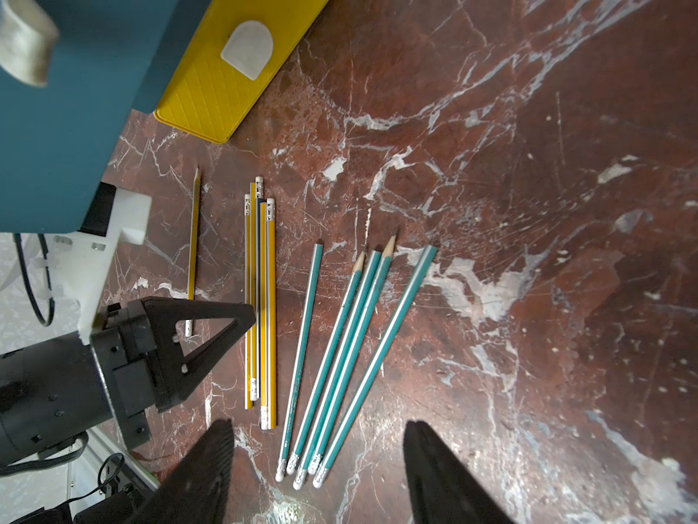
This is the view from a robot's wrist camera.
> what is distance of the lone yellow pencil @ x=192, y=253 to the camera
approximately 32 centimeters
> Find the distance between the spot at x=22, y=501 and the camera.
approximately 47 centimeters
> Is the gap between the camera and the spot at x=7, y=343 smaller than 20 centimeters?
nope
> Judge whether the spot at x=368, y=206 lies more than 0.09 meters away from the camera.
yep
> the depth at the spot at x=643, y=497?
approximately 14 centimeters
